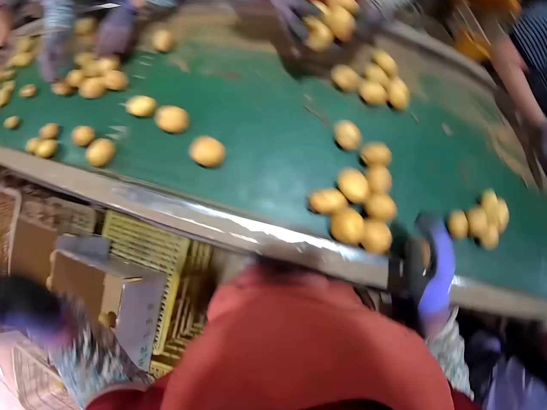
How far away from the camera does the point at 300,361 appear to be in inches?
8.24

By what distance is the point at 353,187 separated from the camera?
1.393ft

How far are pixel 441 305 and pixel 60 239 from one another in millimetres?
1077

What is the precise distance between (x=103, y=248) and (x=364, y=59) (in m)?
0.979

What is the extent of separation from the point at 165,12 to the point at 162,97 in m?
0.290

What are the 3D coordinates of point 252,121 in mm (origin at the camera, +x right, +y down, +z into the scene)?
(-36, -157, 478)

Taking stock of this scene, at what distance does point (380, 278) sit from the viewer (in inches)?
15.50

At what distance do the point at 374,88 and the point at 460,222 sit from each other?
0.312m

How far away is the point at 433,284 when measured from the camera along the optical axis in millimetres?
295

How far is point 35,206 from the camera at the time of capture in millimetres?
631

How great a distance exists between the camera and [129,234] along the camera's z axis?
820 mm

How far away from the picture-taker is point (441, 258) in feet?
0.972

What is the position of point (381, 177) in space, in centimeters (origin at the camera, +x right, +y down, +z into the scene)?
(18.6, -4.7, 42.2)

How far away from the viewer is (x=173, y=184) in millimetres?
467

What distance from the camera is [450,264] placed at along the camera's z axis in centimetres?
30.0

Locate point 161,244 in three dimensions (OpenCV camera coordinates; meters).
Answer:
(-0.373, 0.134, 0.817)

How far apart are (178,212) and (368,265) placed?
12.39 inches
